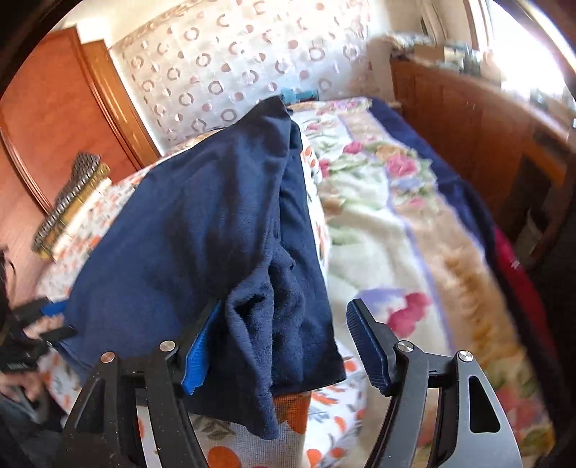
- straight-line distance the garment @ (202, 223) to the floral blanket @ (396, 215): 41.0 centimetres
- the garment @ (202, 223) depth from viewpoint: 13.7 centimetres
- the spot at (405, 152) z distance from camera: 58.3 centimetres
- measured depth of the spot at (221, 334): 8.7 centimetres
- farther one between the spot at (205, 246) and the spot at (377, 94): the spot at (377, 94)
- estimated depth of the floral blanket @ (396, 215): 42.9 centimetres
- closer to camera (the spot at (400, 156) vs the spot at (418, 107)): the spot at (400, 156)
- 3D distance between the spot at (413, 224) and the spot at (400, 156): 29.2 centimetres
